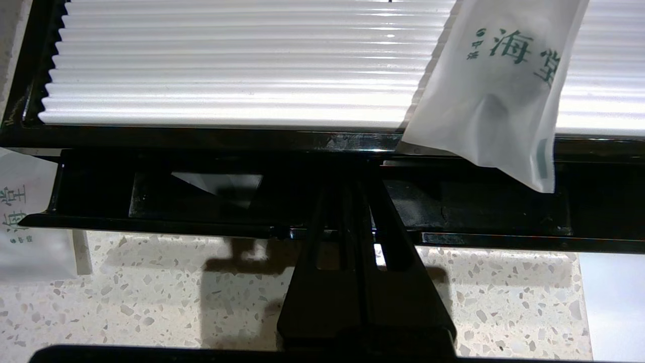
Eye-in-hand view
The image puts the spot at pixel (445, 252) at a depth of 153 millimetres.
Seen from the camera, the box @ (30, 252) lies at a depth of 141 millimetres.
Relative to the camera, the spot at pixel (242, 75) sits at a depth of 102 millimetres.
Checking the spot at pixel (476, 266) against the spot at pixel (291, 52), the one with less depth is the spot at pixel (291, 52).
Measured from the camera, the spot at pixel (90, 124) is 104 millimetres away.
